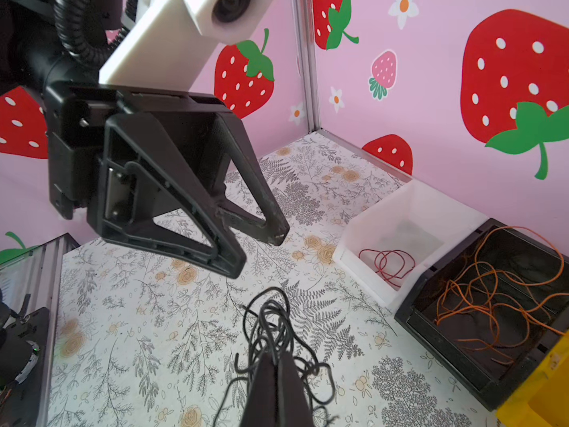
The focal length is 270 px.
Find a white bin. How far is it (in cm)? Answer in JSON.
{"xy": [419, 222], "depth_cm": 47.5}
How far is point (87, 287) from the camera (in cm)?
53.1
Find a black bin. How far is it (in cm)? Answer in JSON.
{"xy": [512, 252], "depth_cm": 35.1}
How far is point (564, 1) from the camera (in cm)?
31.0
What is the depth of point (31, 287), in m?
0.556
